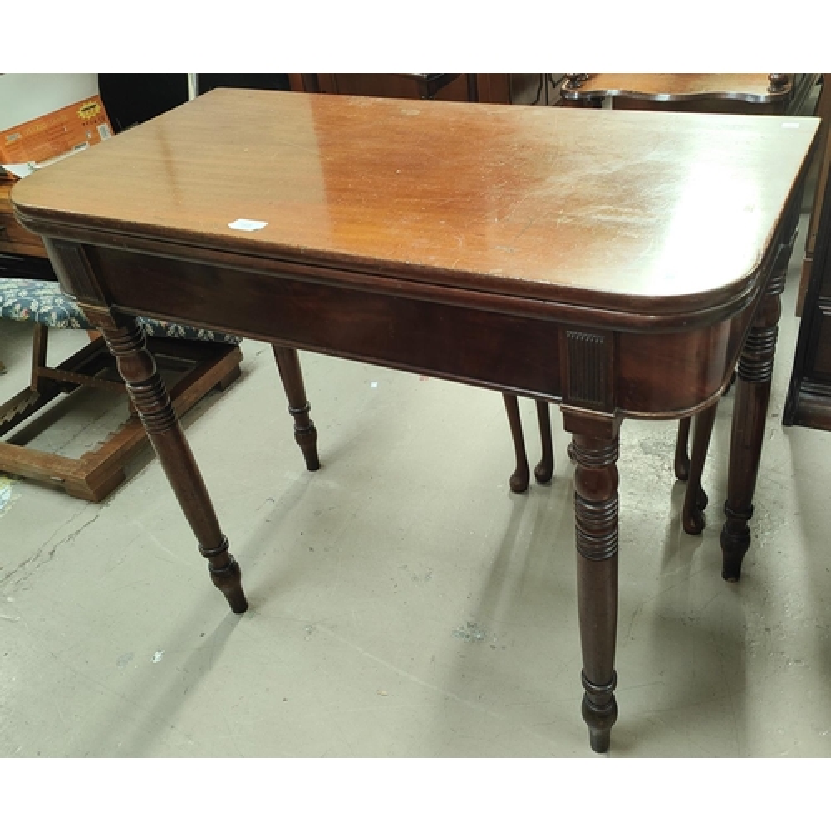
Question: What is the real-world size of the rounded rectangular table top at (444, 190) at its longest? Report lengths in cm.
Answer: 93.1 centimetres.

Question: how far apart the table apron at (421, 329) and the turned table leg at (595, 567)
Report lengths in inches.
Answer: 14.2 inches.

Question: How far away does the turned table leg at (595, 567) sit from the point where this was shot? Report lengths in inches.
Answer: 58.8 inches.

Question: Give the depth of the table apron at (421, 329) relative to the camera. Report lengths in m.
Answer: 1.429 metres.

